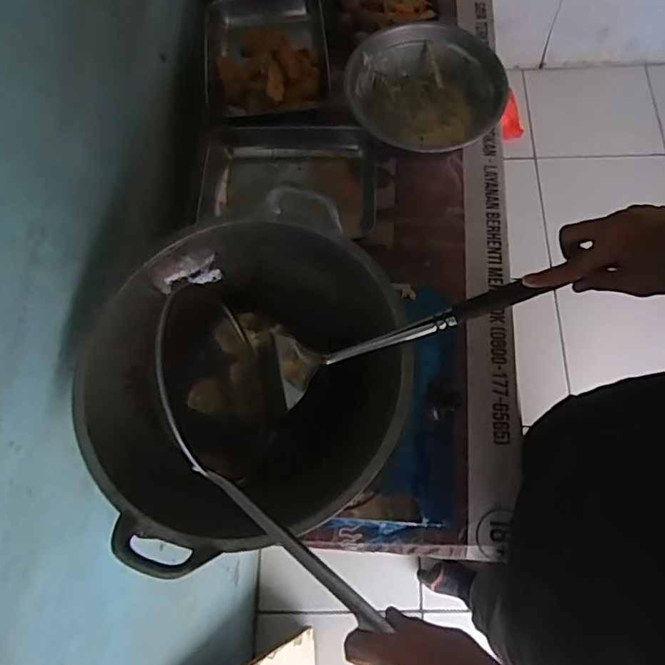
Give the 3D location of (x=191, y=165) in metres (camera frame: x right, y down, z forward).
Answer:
(-0.214, -0.257, 0.829)

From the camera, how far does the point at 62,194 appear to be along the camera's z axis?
0.592m

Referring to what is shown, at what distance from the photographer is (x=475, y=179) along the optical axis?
81.5 cm

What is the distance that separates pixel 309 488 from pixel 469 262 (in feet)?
1.288

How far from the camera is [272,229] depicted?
59.4 centimetres

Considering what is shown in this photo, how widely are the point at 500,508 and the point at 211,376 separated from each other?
1.256 ft

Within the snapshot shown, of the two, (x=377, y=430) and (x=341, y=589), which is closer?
(x=341, y=589)

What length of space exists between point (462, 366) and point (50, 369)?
46.4 centimetres

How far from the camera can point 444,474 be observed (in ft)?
2.128

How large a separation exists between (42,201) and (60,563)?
369mm

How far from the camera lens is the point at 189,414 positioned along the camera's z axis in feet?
1.996

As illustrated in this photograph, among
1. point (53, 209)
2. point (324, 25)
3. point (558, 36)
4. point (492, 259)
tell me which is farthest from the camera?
point (558, 36)

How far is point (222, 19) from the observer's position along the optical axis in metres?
0.911

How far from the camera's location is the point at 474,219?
792mm

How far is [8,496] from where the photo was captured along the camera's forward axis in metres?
0.520

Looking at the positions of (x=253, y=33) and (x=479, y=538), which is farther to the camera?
(x=253, y=33)

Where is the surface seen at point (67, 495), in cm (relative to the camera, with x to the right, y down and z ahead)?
(-27.8, 17.0, 61.5)

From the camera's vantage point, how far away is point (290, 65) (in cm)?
85.5

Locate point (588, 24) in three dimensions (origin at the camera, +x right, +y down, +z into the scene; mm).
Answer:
(764, -917, 1496)

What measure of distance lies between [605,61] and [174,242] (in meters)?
1.632

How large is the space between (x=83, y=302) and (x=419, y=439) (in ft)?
1.300

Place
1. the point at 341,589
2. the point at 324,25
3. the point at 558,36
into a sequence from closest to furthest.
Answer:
the point at 341,589
the point at 324,25
the point at 558,36

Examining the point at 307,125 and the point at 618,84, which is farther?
the point at 618,84
